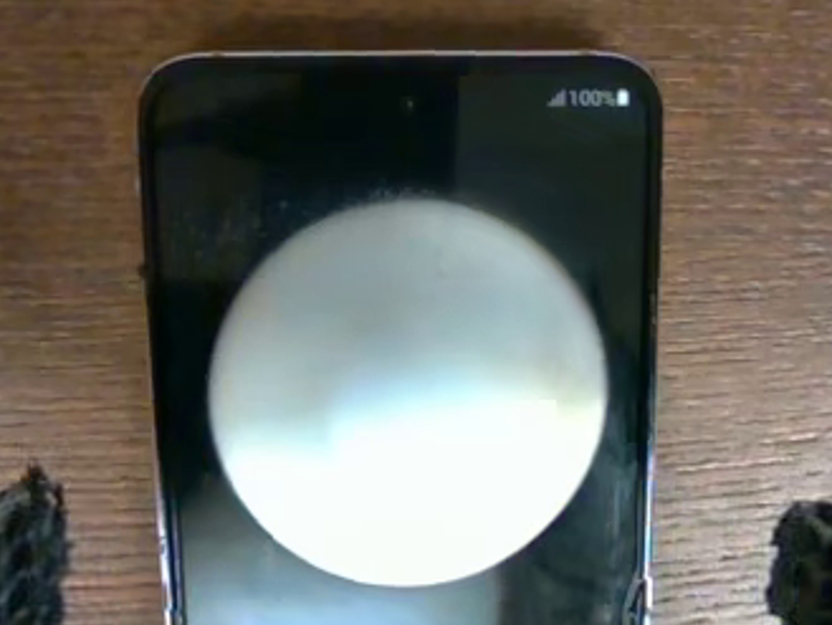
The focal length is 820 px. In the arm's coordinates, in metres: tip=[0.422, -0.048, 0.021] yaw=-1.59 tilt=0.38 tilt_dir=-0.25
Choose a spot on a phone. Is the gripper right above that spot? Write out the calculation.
Phone: pixel (413, 590)
Going straight down, the gripper lands at: (415, 472)
Gap right in the picture ≈ -0.001 m
Gap up in the picture ≈ -0.020 m
Picture right, in the arm's axes = (cos(yaw), sin(yaw)) = (cos(-1.59), sin(-1.59)) = (-0.019, -1.000)
Picture up, in the arm's axes = (-sin(yaw), cos(yaw)) = (1.000, -0.019)
Move = gap right · picture right + gap up · picture up = -0.001 · (-0.019, -1.000) + (-0.020) · (1.000, -0.019) = (-0.020, 0.001) m
New position = tip + move = (0.422, -0.048) + (-0.020, 0.001) = (0.402, -0.047) m
Distance to move = √((-0.020)² + 0.001²) = 0.02002 m
Lined up (within 0.02 m)? 0.02002 ≥ 0.02, so no
